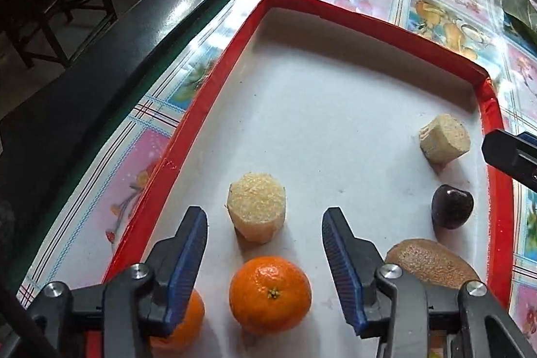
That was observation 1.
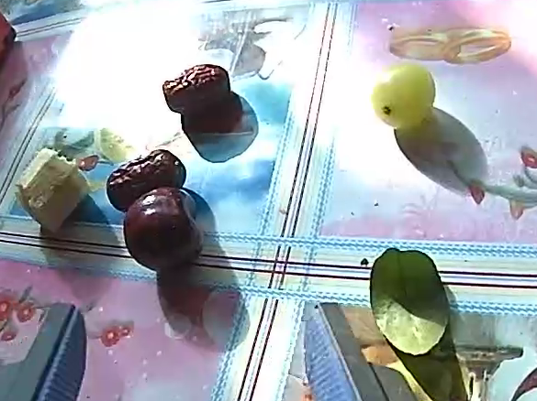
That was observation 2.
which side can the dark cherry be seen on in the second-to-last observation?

right

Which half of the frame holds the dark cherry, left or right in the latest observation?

left

